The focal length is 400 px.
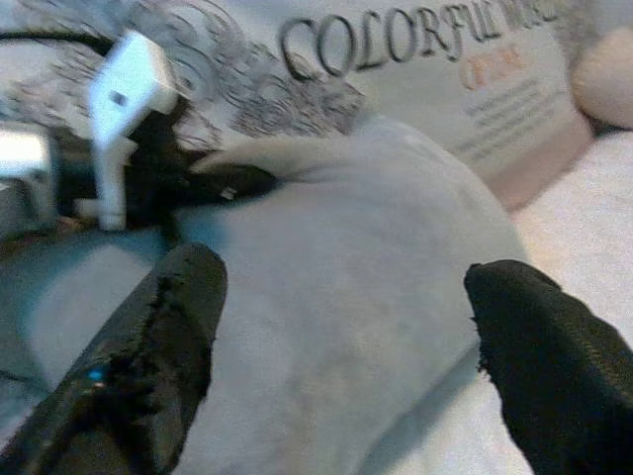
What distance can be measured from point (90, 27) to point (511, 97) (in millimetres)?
553

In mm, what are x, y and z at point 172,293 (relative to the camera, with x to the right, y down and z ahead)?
(-26, 11, 74)

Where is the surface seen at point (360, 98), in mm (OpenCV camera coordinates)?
(48, -147, 431)

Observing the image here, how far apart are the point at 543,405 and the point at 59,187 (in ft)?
0.786

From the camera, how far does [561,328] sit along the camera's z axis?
0.070 m

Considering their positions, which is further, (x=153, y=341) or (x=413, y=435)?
(x=413, y=435)

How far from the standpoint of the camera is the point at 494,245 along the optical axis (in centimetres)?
33.8

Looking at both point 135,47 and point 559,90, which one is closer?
point 135,47

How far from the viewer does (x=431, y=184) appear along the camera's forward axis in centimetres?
32.0

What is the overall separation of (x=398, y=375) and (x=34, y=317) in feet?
0.726

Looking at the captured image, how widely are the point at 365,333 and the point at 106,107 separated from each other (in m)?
0.192

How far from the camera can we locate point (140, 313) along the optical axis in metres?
0.067

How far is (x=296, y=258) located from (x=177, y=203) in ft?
0.287

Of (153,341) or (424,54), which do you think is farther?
(424,54)

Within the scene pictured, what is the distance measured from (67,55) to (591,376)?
13.34 inches

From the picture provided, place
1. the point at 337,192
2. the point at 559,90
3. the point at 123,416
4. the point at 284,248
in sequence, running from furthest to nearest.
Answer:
the point at 559,90
the point at 337,192
the point at 284,248
the point at 123,416

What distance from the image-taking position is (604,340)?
66mm

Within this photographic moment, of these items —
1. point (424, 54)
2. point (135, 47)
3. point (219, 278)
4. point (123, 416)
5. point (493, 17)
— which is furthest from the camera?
point (493, 17)

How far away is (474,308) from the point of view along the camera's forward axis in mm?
100

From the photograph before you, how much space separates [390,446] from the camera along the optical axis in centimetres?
29.3

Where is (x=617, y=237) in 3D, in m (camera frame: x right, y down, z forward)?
(0.372, 0.001, 0.498)

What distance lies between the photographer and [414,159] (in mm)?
334

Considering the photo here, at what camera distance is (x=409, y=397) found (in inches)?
10.88
